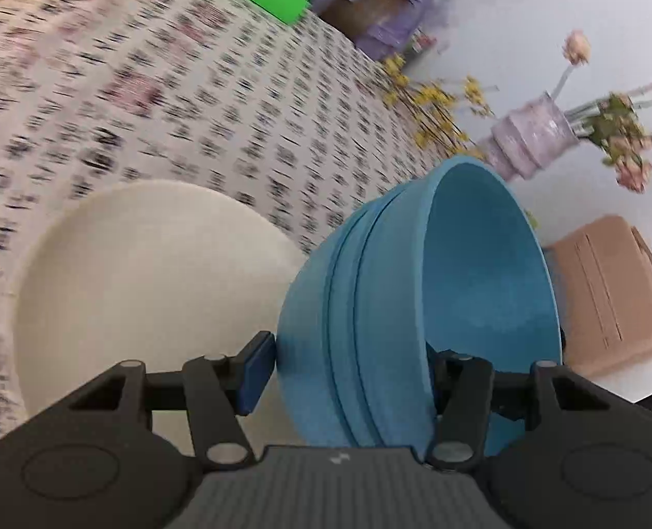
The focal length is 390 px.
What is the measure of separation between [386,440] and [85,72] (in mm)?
317

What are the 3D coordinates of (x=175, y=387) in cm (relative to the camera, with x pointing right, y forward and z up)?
(-4.0, 9.3, -3.3)

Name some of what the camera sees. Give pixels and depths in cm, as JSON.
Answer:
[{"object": "tan case", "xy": [611, 294], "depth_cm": 59.4}, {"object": "cream plate", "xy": [136, 279], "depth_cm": 20.7}]

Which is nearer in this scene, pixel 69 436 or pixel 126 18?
pixel 69 436

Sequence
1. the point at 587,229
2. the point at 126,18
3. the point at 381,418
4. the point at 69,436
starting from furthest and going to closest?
the point at 587,229, the point at 126,18, the point at 381,418, the point at 69,436

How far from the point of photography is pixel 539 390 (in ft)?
0.256

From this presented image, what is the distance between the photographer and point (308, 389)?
0.134 m

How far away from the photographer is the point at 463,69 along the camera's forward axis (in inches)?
61.30

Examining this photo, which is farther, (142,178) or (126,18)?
(126,18)

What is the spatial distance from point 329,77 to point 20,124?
42.5 cm

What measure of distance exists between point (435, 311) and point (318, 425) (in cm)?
12.4

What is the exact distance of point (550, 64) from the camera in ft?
3.711

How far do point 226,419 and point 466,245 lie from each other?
0.181 metres

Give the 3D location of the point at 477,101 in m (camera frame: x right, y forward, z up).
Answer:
(0.246, 0.553, 0.264)

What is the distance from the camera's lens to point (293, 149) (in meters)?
0.373

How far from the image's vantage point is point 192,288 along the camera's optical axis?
231 millimetres

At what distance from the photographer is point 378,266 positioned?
0.118m

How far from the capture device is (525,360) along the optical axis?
0.658ft
